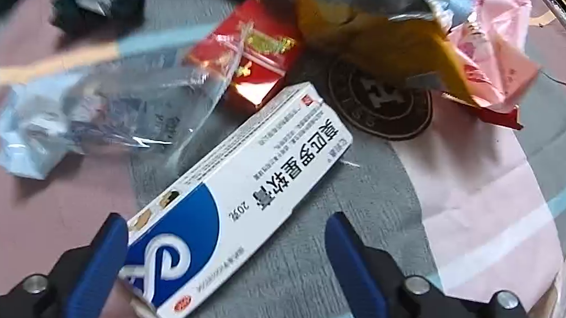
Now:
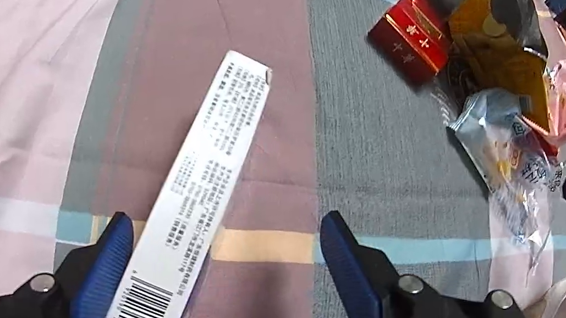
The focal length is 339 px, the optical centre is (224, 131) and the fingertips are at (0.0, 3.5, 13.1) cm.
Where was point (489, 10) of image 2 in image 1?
out of view
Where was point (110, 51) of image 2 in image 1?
out of view
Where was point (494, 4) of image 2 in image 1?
out of view
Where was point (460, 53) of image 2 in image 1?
[331, 55]
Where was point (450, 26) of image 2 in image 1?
[301, 30]
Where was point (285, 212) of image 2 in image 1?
out of view
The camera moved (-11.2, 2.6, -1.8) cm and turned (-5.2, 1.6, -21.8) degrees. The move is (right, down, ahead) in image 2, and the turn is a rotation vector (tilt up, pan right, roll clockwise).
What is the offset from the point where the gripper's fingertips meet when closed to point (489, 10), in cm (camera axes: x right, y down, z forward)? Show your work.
Same point in image 1: out of view, so can't triangulate
Estimated depth ≈ 17.4 cm
Right of the camera ≈ 18.8 cm
Down from the camera ≈ -8.6 cm
From the fingertips = (right, down, depth) - fingertips = (18.8, -8.6, 17.4) - (0.0, 3.5, 13.1) = (18.8, -12.1, 4.3) cm
Is that point where the fingertips would close? no
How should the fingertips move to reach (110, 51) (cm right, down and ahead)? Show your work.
Same point in image 1: out of view, so can't triangulate
Estimated depth ≈ 17.3 cm
Right of the camera ≈ -6.2 cm
Down from the camera ≈ -4.4 cm
From the fingertips = (right, down, depth) - fingertips = (-6.2, -4.4, 17.3) - (0.0, 3.5, 13.1) = (-6.2, -7.9, 4.2) cm
Is that point where the fingertips would close? no
